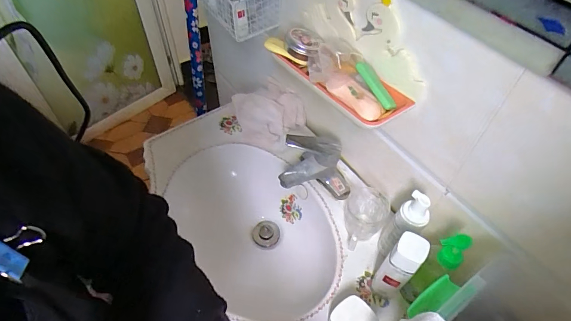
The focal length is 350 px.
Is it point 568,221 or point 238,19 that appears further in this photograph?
point 238,19

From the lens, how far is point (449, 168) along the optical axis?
516 mm

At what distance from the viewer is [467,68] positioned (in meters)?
0.42

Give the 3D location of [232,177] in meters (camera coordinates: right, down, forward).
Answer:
(-0.118, 0.038, 0.792)

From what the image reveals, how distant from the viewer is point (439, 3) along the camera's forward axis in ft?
1.33

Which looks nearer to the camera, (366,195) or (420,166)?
(420,166)

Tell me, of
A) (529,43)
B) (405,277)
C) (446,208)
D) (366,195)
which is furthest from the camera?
(366,195)

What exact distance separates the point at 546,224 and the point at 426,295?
16.8cm

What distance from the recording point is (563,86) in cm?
33.7

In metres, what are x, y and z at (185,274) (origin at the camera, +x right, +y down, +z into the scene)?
(-0.103, 0.117, 0.363)

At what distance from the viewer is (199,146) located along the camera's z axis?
2.634 feet

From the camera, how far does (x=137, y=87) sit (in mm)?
1766

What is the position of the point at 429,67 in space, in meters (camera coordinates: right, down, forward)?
(0.188, -0.121, 0.462)

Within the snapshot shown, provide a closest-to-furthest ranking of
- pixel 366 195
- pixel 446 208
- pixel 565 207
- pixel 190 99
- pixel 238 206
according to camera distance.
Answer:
pixel 565 207
pixel 446 208
pixel 366 195
pixel 238 206
pixel 190 99

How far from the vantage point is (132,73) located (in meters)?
1.70

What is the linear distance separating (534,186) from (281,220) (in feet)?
1.58

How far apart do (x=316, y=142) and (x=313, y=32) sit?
7.85 inches

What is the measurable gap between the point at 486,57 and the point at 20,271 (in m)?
0.45

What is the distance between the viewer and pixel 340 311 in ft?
1.74

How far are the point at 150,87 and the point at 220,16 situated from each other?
124.5 cm

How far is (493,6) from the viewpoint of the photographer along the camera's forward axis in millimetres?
363

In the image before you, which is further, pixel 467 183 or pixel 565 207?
pixel 467 183

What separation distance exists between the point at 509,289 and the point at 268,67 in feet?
2.38
